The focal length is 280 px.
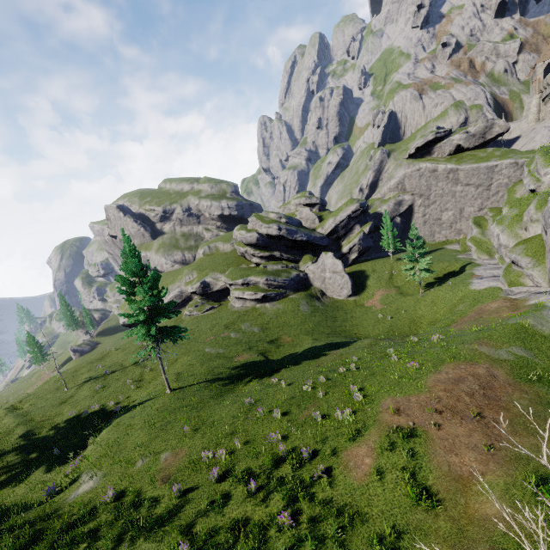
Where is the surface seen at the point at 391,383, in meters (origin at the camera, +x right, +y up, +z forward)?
(7.87, -7.35, 18.59)

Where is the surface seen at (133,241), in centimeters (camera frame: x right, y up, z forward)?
(-3810, 915, 7412)

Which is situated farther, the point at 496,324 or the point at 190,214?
the point at 190,214

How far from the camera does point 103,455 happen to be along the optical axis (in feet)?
62.1

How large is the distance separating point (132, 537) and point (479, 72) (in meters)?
116

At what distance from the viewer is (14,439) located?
2545 cm

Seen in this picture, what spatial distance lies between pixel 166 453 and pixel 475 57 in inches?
4614

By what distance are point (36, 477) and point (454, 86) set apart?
109 meters

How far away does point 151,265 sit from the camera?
2857 inches

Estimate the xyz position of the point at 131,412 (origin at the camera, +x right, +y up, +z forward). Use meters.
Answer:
(-12.47, -11.95, 23.97)

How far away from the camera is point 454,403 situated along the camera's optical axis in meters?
14.7

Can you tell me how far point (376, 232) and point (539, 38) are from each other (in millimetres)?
74794

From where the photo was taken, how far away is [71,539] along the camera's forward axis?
1353 cm

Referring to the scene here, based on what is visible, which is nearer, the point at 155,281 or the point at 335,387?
the point at 335,387

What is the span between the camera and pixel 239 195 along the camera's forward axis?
78.1 m

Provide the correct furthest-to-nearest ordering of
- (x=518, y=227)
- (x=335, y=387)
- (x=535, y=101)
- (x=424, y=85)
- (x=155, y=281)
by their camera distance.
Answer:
(x=424, y=85)
(x=535, y=101)
(x=518, y=227)
(x=155, y=281)
(x=335, y=387)

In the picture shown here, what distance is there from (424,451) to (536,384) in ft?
27.5

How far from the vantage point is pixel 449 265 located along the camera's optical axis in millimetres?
46688

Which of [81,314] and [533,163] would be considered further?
[81,314]

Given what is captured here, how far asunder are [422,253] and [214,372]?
33.1m

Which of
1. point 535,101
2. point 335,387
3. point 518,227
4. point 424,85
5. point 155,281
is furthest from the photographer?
point 424,85

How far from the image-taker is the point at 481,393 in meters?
15.0

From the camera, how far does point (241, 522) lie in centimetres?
1245
